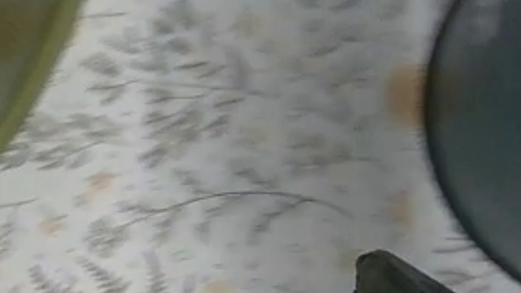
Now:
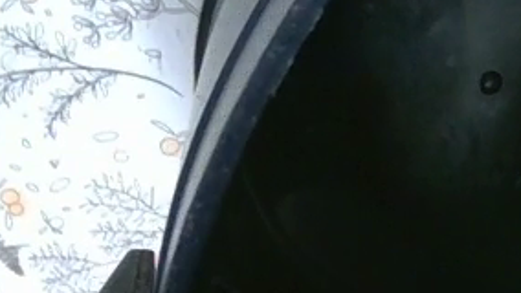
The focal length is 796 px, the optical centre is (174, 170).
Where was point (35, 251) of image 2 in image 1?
out of view
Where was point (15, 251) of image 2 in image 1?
out of view
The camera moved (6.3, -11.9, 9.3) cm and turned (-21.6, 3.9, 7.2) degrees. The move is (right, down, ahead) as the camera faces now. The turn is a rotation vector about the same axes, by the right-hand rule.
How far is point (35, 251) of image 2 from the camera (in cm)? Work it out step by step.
Same point in image 1: out of view, so can't triangulate
Estimated depth ~ 37.3 cm
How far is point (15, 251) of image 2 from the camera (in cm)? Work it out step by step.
Same point in image 1: out of view, so can't triangulate
Estimated depth ~ 37.4 cm
